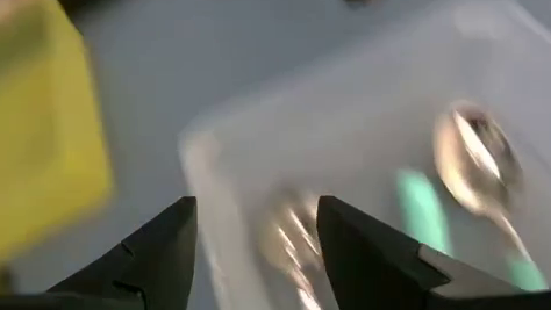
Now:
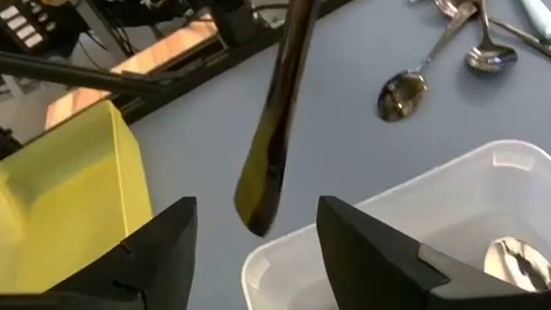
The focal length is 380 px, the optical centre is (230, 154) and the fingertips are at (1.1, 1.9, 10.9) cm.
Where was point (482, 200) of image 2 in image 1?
[442, 69]
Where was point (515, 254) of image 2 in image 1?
[469, 119]
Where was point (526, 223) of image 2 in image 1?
[485, 96]
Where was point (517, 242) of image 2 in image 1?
[475, 111]
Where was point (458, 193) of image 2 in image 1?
[416, 59]
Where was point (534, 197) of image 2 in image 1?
[500, 68]
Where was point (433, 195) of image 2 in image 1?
[390, 63]
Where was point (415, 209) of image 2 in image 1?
[370, 76]
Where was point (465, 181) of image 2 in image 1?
[426, 47]
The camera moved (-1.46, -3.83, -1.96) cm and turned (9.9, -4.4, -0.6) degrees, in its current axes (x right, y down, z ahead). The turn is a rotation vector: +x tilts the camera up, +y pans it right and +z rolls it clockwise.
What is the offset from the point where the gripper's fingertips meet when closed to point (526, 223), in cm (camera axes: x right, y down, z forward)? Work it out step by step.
In image 1: (485, 96)
Lens distortion: small
With the camera's turn undone = (485, 96) rotated by (-9.9, 4.4, 0.6) degrees = (527, 164)
Disparity in y = 164 − 223 = -59 px
Pixels from centre = 164 − 154 = 10 px
Depth = (focal length × move down − pixels from centre × move ahead) / disparity = (380 × (-3.83) − 10 × (-1.96)) / (-59) = (-1455.4 − (-19.6)) / (-59) = -1435.8 / (-59) = 24.3 cm
Right of the camera ≈ 19.2 cm
Down from the camera ≈ 4.5 cm
Offset = (right, down, depth) − fingertips = (19.2, 4.5, 24.3) − (1.1, 1.9, 10.9) = (18.1, 2.6, 13.4) cm
Between the fingers? no
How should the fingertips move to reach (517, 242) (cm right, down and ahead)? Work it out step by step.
In image 1: (475, 111)
Lens distortion: small
With the camera's turn undone = (475, 111) rotated by (-9.9, 4.4, 0.6) degrees = (518, 179)
Disparity in y = 179 − 242 = -63 px
Pixels from centre = 179 − 154 = 25 px
Depth = (focal length × move down − pixels from centre × move ahead) / disparity = (380 × (-3.83) − 25 × (-1.96)) / (-63) = (-1455.4 − (-49)) / (-63) = -1406.4 / (-63) = 22.3 cm
Right of the camera ≈ 17.1 cm
Down from the camera ≈ 5.2 cm
Offset = (right, down, depth) − fingertips = (17.1, 5.2, 22.3) − (1.1, 1.9, 10.9) = (16.0, 3.3, 11.4) cm
Between the fingers? no
